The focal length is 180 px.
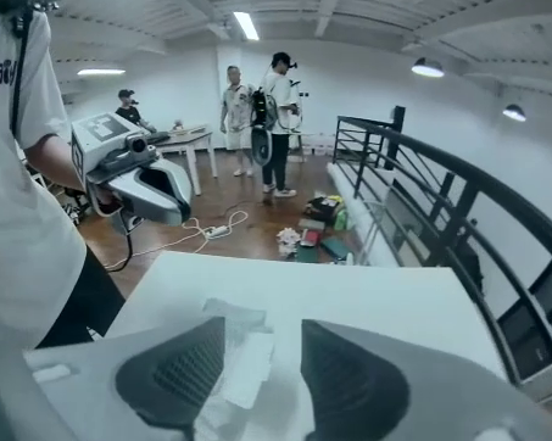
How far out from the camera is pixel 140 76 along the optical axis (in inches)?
134.98

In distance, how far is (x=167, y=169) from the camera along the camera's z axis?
0.699 feet

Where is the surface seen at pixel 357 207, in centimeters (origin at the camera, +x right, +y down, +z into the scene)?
(96.3, -15.4, 208.7)

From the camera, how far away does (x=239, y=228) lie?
1943 mm

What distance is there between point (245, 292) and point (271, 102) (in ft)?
6.688

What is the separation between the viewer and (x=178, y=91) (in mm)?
3739

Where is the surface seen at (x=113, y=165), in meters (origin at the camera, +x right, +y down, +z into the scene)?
(-0.193, -0.069, 0.171)

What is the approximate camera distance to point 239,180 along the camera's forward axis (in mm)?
2973

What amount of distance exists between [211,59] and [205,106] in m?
1.166

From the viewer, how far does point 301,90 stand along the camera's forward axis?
381.1 cm

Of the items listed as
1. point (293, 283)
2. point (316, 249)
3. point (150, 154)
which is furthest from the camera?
point (316, 249)

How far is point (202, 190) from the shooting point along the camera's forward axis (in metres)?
2.693

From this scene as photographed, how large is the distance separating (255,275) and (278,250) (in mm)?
1287

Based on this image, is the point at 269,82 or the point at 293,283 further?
the point at 269,82

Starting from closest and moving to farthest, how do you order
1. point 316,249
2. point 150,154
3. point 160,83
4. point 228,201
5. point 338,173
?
point 150,154 < point 316,249 < point 228,201 < point 338,173 < point 160,83

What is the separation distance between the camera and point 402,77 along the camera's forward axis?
10.697 feet

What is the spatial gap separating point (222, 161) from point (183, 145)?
1753mm

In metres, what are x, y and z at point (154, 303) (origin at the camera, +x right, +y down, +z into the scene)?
(-0.264, 0.181, 0.329)

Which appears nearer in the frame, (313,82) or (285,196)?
(285,196)

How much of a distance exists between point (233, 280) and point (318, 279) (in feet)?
0.639

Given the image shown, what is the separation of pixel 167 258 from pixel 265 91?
2027 mm

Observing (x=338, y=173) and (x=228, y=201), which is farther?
(x=338, y=173)

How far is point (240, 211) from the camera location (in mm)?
2217
